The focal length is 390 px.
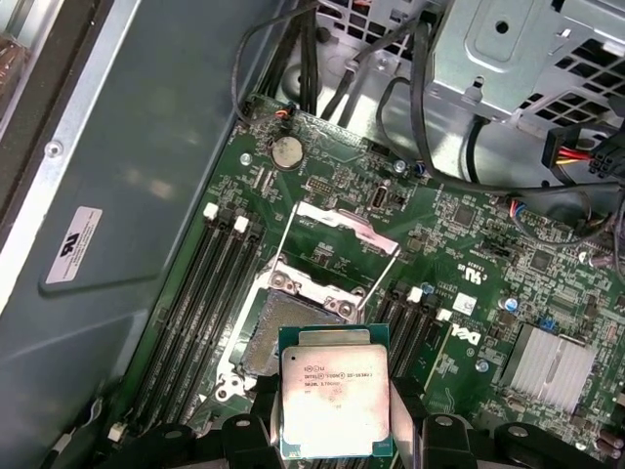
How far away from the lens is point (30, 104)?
10.4 cm

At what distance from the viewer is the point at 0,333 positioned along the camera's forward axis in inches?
4.86

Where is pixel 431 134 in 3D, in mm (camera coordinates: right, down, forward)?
(83, -74, 270)

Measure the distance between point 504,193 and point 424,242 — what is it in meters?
0.06

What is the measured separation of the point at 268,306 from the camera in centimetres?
25.0

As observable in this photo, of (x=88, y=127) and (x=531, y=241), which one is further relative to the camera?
(x=531, y=241)

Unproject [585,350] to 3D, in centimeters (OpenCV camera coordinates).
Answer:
(17.5, 7.1, 24.5)

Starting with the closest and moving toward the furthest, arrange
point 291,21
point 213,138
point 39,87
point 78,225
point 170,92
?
point 39,87 → point 78,225 → point 170,92 → point 213,138 → point 291,21

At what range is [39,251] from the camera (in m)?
0.12

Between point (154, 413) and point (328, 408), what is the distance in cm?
15.3

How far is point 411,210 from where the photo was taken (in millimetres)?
255

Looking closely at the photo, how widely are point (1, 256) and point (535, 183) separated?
29.6 cm

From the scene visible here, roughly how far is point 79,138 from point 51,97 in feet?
0.04

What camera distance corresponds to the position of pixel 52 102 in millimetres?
104

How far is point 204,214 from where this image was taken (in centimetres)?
23.7

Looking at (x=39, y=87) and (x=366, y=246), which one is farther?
(x=366, y=246)

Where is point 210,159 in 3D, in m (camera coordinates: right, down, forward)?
(-0.065, -0.051, 0.247)

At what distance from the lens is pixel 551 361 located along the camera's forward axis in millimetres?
242

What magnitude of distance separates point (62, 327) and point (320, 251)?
14.7 centimetres

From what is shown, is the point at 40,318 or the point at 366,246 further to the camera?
the point at 366,246

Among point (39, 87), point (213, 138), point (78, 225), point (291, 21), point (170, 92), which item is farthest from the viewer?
point (291, 21)

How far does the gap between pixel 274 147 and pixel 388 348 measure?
15.0 centimetres

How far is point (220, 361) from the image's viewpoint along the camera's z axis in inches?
9.89
